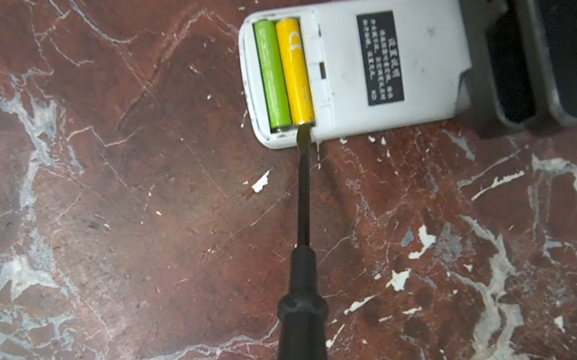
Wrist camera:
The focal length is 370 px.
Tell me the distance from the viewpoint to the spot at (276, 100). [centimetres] 16.8 cm
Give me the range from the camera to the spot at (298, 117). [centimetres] 16.8 cm
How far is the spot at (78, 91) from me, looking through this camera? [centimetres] 17.5 cm
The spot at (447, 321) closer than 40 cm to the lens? yep
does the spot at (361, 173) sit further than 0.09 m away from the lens yep
